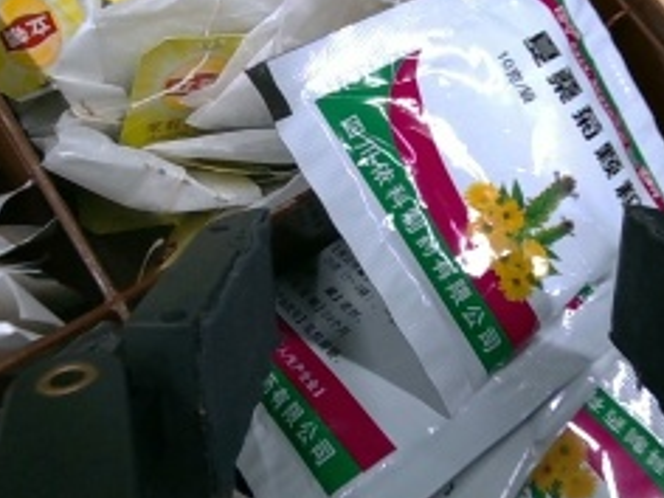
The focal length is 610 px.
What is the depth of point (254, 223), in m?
0.089
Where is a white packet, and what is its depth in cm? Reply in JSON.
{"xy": [479, 156], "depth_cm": 11.8}
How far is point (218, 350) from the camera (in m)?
0.069
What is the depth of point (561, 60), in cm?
12.9
